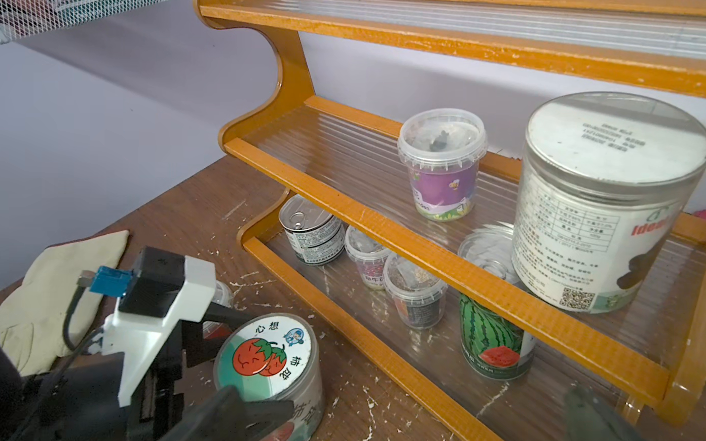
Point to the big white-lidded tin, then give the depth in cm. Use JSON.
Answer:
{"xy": [612, 202], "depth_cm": 14.3}

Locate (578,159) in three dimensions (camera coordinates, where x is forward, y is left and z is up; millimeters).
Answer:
(150, -110, 28)

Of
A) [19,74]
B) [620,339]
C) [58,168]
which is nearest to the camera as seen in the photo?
[620,339]

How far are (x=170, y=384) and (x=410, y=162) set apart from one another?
231 millimetres

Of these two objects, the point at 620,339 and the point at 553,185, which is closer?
the point at 553,185

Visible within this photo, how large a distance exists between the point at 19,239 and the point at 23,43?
29.2 cm

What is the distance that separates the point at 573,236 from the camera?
16.5cm

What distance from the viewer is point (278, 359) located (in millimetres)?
306

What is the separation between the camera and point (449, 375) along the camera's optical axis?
34.1cm

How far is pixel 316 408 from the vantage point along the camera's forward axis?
328 mm

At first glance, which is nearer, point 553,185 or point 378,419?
point 553,185

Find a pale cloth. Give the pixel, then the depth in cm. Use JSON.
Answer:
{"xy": [60, 286], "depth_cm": 56.5}

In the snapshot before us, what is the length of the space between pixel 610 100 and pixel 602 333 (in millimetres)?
129

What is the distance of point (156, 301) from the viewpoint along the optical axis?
23.6cm

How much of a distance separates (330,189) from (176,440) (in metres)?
0.27

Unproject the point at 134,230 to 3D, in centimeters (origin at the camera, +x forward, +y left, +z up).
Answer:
(65.1, 36.9, -1.6)

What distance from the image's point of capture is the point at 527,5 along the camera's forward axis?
0.21m

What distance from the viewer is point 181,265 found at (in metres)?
0.25

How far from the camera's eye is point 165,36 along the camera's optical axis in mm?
685
